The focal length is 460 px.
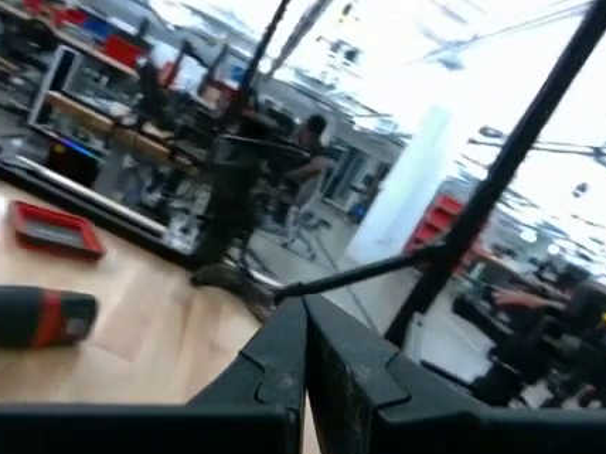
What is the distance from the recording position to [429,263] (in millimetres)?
821

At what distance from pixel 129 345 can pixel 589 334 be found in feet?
2.46

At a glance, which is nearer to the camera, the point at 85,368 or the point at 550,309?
the point at 85,368

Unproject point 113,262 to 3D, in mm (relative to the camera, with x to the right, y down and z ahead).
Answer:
(-268, 50, 625)

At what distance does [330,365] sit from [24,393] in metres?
0.34

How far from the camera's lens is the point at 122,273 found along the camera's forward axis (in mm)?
605

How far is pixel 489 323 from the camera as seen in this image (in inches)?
37.81

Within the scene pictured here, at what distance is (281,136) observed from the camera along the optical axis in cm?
63.2

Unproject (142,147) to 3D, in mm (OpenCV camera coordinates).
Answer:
(-768, -378, 2127)

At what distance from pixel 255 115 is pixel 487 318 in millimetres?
655

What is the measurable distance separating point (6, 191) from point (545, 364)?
3.075ft

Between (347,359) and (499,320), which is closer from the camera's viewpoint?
(347,359)

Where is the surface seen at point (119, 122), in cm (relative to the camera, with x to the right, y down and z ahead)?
(-89.2, -50.9, 215.3)

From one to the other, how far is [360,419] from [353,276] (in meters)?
0.75

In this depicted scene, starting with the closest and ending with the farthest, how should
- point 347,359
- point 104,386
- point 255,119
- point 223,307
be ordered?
point 347,359
point 104,386
point 255,119
point 223,307

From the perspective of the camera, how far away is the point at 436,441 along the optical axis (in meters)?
0.04

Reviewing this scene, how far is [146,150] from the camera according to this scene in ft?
7.00

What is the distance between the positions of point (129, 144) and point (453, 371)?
1768 mm

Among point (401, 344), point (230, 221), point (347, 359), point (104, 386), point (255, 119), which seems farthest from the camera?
point (401, 344)

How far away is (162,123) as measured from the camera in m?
2.33

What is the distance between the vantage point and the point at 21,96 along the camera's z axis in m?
4.30

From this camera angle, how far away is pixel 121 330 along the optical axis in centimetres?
47.6

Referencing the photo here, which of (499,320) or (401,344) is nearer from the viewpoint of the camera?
(401,344)
